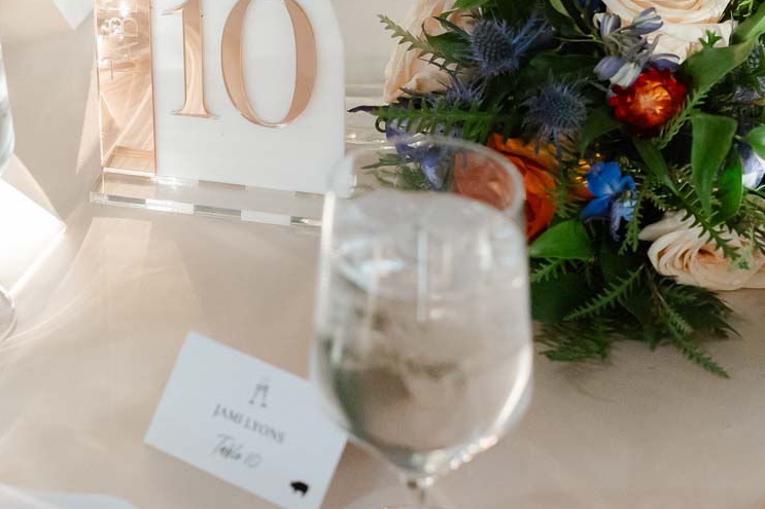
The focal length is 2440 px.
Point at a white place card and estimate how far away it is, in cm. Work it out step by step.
Location: (247, 425)
Endpoints: (171, 375), (331, 479)
Span in the image = √((331 - 171)² + (479 - 375)²) = 191 px
Physical span ≈ 8.3 cm
Distance from the camera = focal length · physical span / span in the image = 2440 · 8.3 / 191 = 106.0 cm
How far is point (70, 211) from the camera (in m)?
1.226
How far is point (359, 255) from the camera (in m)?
0.945
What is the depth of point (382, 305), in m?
0.939
